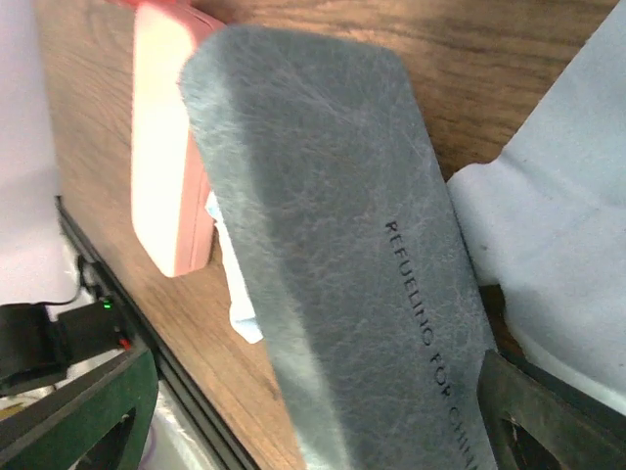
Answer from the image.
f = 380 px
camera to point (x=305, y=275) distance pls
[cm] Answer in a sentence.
In this image, the depth of point (x=305, y=275) is roughly 7.7 centimetres.
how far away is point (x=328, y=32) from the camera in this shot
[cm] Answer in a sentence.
Point (x=328, y=32) appears at a camera distance of 15.6 centimetres.
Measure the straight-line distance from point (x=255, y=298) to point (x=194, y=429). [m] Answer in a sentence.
Taking depth into account, point (x=255, y=298) and point (x=194, y=429) are 0.360 metres apart.
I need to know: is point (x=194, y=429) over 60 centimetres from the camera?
no
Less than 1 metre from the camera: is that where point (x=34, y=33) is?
yes
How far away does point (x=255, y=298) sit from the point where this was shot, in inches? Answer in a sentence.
From where the picture was taken, point (x=255, y=298) is about 3.2 inches away.
